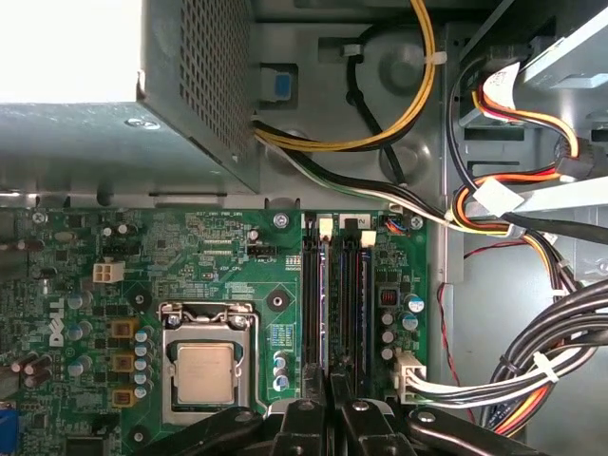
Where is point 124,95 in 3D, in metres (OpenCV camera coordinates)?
(-0.030, -0.023, 0.062)

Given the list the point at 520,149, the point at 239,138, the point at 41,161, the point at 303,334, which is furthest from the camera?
the point at 520,149

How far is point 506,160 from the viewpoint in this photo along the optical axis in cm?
20.6

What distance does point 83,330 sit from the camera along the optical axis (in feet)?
0.660

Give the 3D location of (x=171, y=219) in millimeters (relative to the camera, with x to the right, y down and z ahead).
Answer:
(-71, -7, 204)

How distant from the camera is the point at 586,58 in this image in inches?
4.88

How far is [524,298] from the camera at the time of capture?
0.708ft

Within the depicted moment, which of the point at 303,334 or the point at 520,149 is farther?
the point at 520,149

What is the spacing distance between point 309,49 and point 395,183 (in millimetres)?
91

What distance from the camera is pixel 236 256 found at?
203 millimetres

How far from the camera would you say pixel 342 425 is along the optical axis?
0.099 m

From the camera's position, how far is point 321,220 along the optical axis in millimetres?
186

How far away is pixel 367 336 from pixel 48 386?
174mm

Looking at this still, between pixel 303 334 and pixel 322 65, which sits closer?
pixel 303 334

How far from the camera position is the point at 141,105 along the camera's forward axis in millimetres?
64

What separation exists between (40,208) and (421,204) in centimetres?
20.5

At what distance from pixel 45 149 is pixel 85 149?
0.038 ft

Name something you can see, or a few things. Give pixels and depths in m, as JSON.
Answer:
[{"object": "blue strip", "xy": [363, 303], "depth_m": 0.187}, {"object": "CPU socket", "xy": [205, 370], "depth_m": 0.197}, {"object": "grey power supply", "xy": [115, 95], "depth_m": 0.062}]
